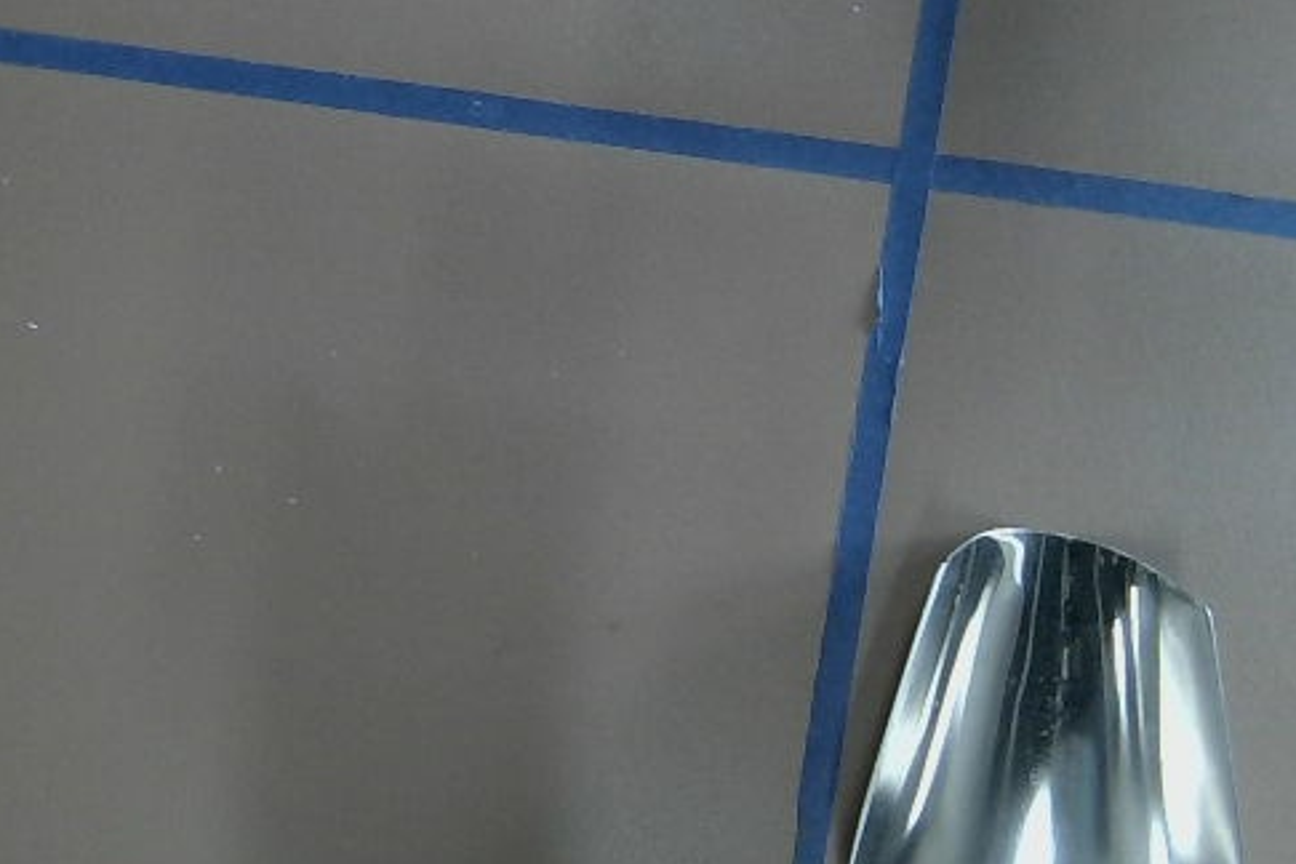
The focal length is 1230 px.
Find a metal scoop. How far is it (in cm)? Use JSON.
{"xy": [1052, 846], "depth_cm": 31.8}
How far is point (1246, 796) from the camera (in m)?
0.34
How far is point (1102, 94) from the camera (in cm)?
33.8
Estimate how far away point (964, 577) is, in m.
0.33
